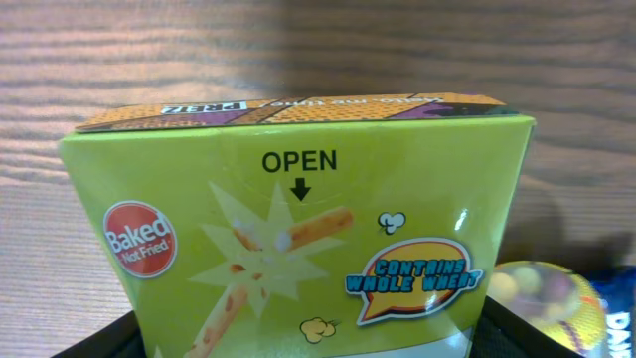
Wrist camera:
Q1. Camera-to-point column 6, row 246 range?
A1. 7.9 in

Q2. depth of point column 274, row 79
A2. 6.3 in

Q3. Give me the direct distance from point column 381, row 92 to point column 274, row 79.
A3. 2.1 in

Q4. At what distance from the camera does point column 36, row 342 appear?
A4. 8.7 in

Q5. how much behind point column 430, row 255 is point column 597, row 341
A5. 3.4 in

Q6. Can you tell how far point column 381, row 92 is from the camera?
A6. 6.3 in

Q7. Using depth, how far is point column 6, row 246 from point column 36, row 342?
A7. 2.9 in

Q8. Under 1 in from the camera, point column 427, row 249? True or false?
A8. false

